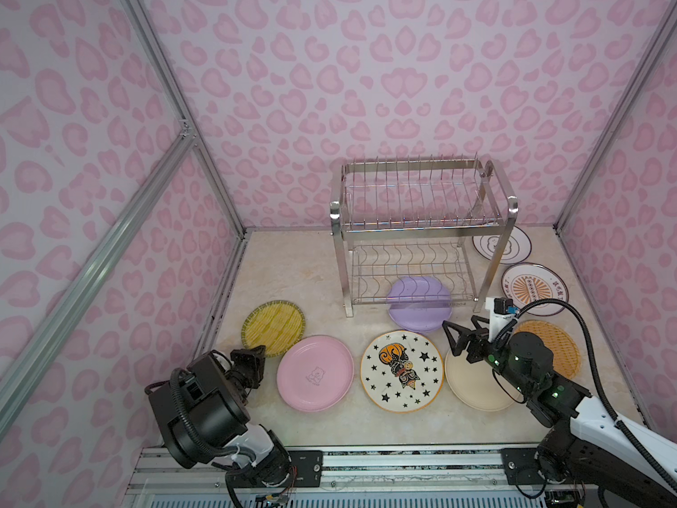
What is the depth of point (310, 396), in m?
0.84
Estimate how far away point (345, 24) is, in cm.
79.1
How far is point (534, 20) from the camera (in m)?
0.78
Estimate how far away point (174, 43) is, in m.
0.80
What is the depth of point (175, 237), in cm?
90.3
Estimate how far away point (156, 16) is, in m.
0.76
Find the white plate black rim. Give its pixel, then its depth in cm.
(518, 246), 116.2 cm
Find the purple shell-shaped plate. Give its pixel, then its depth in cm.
(418, 302), 103.5 cm
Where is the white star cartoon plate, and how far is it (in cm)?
(401, 371), 88.6 cm
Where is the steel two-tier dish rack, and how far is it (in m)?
(409, 217), 1.243 m
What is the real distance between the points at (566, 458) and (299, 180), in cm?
100.2
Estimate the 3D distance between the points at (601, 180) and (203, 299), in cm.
129.3
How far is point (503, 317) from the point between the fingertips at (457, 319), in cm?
13.2
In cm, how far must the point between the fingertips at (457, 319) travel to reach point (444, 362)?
16.1
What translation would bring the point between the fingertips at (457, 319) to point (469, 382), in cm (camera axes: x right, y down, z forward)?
4.7, 17.4, 7.6
